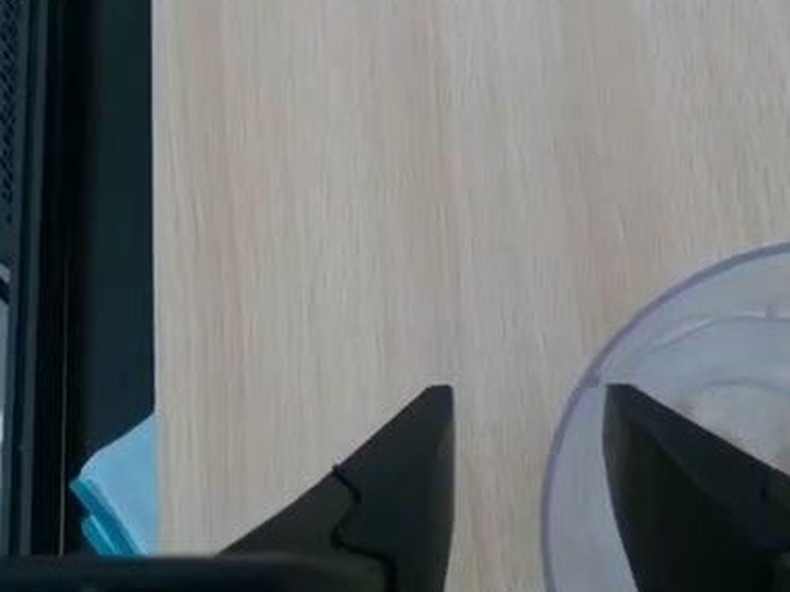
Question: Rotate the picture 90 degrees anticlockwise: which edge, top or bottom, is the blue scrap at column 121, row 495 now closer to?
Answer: Bottom

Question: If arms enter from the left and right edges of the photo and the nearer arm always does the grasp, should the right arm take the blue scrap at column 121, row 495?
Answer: No

